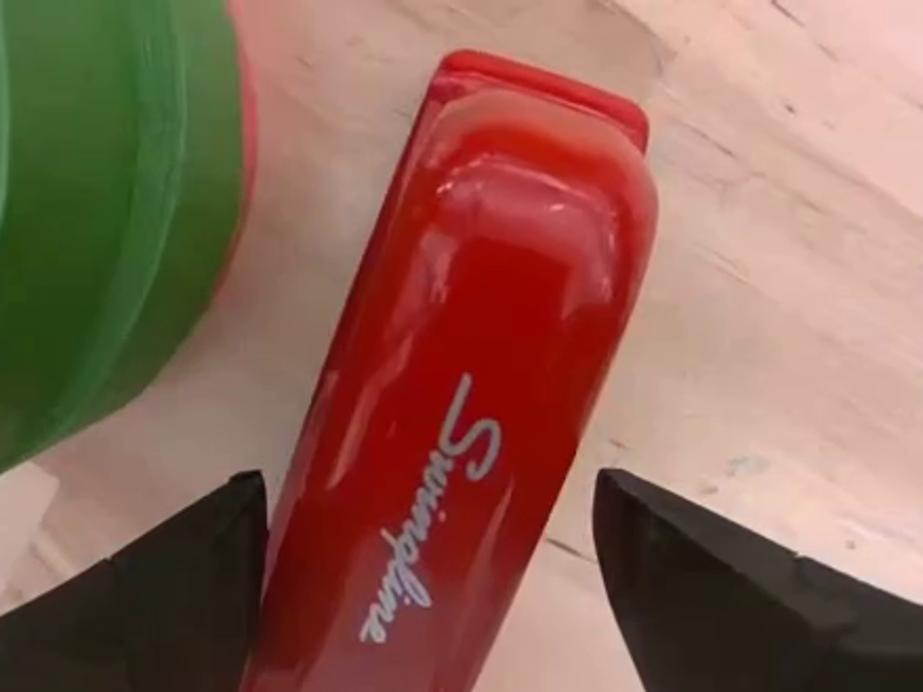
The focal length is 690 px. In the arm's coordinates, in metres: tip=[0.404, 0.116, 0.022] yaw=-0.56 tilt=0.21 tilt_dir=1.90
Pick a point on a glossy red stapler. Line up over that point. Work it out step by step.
Glossy red stapler: at (440, 421)
Spot straight below the gripper: (440, 499)
Offset right in the picture: about 0.001 m
Offset up in the picture: about 0.021 m
Picture right, in the arm's axes = (cos(yaw), sin(yaw)) = (cos(-0.56), sin(-0.56)) = (0.847, -0.531)
Picture up, in the arm's axes = (-sin(yaw), cos(yaw)) = (0.531, 0.847)
Move = offset right * picture right + offset up * picture up = 0.001 * (0.847, -0.531) + 0.021 * (0.531, 0.847) = (0.012, 0.017) m
Target = tip + move = (0.404, 0.116) + (0.012, 0.017) = (0.416, 0.133) m
Distance to move = sqrt(0.012^2 + 0.017^2) = 0.021 m
Lined up before moving (within 0.02 m)? 0.021 >= 0.02, so no
